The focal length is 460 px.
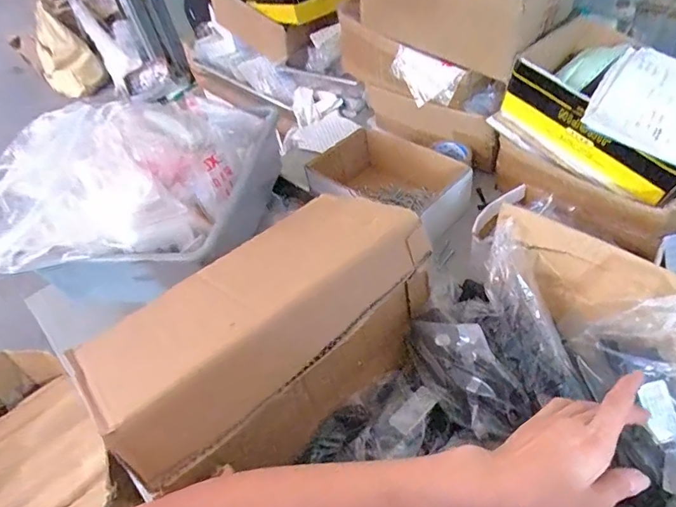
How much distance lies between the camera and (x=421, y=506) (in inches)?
12.74

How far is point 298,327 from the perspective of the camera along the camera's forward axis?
1.491 ft

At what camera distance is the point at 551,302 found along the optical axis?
0.544 metres

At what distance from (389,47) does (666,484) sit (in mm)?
822

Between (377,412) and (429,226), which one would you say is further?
(429,226)

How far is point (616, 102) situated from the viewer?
0.618 m

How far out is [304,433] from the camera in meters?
0.526

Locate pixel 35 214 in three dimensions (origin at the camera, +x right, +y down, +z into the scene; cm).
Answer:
(-37.7, -4.8, 64.5)

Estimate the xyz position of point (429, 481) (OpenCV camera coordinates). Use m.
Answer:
(0.068, 0.167, 0.328)

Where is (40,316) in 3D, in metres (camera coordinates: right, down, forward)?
(-0.501, 0.110, 0.862)

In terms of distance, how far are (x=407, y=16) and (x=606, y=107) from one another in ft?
1.507

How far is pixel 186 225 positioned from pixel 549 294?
468mm

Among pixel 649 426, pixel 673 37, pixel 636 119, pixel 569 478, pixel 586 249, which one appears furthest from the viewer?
pixel 673 37

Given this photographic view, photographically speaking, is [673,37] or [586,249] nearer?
[586,249]

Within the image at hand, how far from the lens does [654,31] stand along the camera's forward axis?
2.391ft

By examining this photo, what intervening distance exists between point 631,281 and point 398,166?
0.512 m

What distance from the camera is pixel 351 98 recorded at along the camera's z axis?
1.133 meters

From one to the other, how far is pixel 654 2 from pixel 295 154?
762 mm

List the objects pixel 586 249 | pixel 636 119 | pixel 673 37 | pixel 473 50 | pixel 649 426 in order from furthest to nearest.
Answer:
pixel 473 50, pixel 673 37, pixel 636 119, pixel 586 249, pixel 649 426

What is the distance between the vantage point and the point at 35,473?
1144mm

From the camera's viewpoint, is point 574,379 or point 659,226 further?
point 659,226

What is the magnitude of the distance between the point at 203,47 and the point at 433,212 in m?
1.210

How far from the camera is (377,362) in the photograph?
576 millimetres
